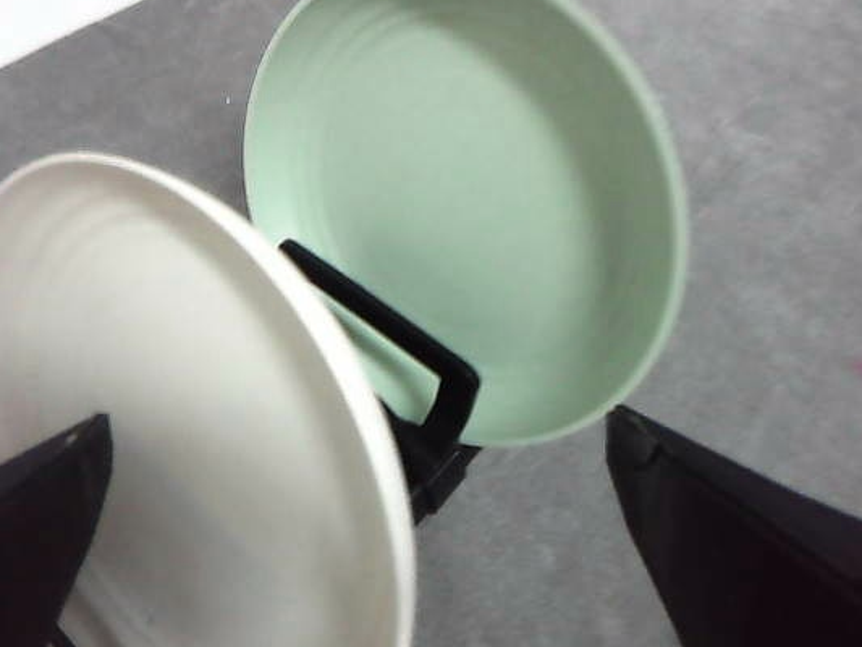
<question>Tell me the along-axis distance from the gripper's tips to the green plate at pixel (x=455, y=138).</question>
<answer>Roughly 20.0 cm ahead of the tips.</answer>
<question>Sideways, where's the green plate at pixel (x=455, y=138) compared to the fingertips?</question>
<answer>Roughly 3.8 cm right.</answer>
